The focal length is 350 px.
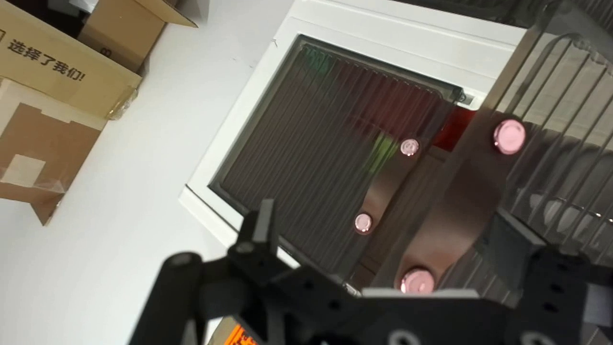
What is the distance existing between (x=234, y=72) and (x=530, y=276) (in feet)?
2.62

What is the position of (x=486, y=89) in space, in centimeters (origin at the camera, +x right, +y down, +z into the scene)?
(14.4, -6.6, 28.1)

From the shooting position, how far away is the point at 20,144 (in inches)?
35.07

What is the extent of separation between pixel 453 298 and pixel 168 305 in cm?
7.5

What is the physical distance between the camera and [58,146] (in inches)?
37.50

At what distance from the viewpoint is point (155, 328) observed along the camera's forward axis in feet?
0.27

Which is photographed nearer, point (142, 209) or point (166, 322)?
point (166, 322)

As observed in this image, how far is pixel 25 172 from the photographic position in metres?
0.93

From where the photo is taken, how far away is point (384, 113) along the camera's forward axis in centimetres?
31.9

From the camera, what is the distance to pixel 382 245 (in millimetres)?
290

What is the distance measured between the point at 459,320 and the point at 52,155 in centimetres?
113.0

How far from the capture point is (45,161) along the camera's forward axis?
37.21 inches

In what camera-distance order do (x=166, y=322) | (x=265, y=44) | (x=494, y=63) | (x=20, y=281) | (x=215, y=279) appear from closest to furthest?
(x=166, y=322)
(x=215, y=279)
(x=494, y=63)
(x=265, y=44)
(x=20, y=281)

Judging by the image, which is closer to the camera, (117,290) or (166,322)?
(166,322)

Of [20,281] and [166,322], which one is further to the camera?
[20,281]

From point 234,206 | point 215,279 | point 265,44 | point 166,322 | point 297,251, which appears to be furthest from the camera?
point 265,44

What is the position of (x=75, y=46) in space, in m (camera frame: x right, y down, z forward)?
(-0.555, -0.302, 0.845)

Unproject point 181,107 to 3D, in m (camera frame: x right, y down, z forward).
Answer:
(-0.311, -0.163, 0.875)

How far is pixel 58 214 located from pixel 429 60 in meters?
1.09

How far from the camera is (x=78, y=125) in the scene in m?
0.96

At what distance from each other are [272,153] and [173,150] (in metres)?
0.56

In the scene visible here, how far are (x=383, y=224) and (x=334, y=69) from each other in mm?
166

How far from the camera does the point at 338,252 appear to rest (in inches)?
11.98
